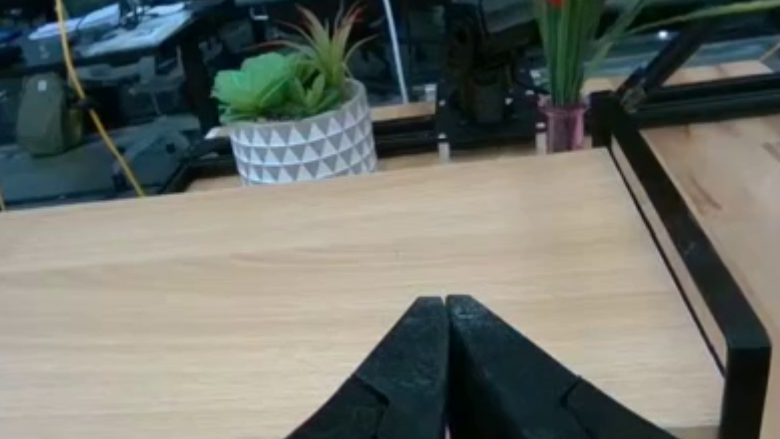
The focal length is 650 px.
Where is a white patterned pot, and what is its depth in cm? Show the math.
Location: (311, 149)
Edges: (235, 154), (372, 123)
Apparent size = sqrt((372 - 235)^2 + (154 - 123)^2) = 140 px
Actual size: about 12.7 cm
Distance = focal length * actual size / apparent size = 650 * 12.7 / 140 = 59.0 cm
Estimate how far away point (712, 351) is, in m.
0.21
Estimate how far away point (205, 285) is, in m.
0.30
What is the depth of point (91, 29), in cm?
216.8
